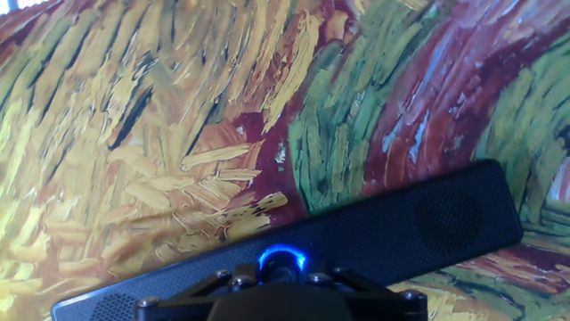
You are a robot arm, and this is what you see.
> What is the true 3D distance from the spot at pixel x=402, y=215 to the spot at pixel x=484, y=73?
approx. 145 millimeters
> Find the distance between the spot at pixel x=402, y=215 and the camera.
approx. 263 millimeters
> In this picture, how far from the camera is the spot at pixel x=206, y=207?
approx. 326 millimeters
> What's the depth of the spot at pixel x=200, y=160 in this frame?
approx. 330 millimeters
> What depth does the camera see the spot at pixel x=484, y=73 at?
approx. 321 millimeters
> Estimate the distance between the camera and the spot at pixel x=239, y=42.
approx. 336 millimeters
> Calculate the distance from the spot at pixel x=473, y=71 to the spot at pixel x=206, y=207.
approx. 240 millimeters
